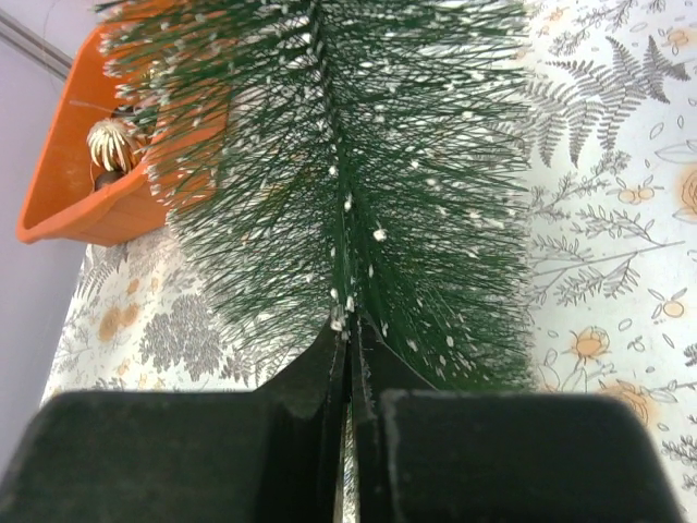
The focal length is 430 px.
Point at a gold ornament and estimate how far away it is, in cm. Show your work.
Position in the image: (114, 147)
Edges: (96, 164), (128, 130)
Apparent size = sqrt((128 - 96)**2 + (164 - 130)**2) = 47 px
Physical size ~ 6.7 cm
Depth = focal length * physical size / apparent size = 430 * 6.7 / 47 = 61.3 cm
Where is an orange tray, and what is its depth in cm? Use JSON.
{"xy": [66, 174], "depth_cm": 55.7}
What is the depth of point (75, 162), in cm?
56.8
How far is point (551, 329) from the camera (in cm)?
26.8
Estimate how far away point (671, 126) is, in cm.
27.3
